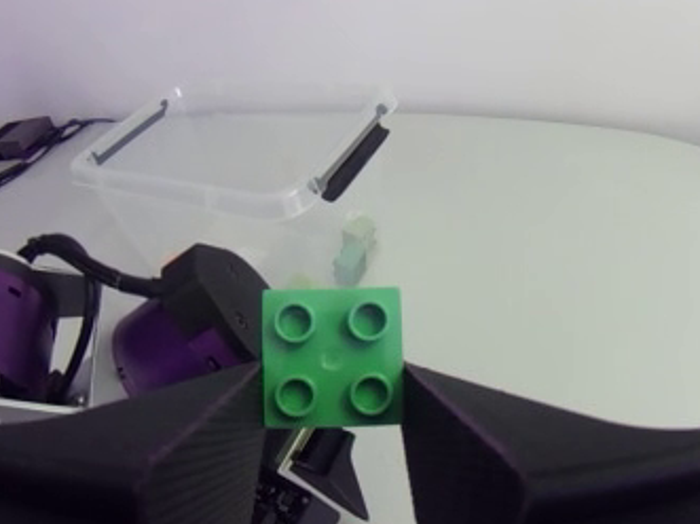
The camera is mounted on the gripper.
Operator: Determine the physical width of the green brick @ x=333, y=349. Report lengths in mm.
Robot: 33 mm wide.
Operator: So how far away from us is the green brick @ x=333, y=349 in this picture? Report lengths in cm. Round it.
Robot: 11 cm, roughly.
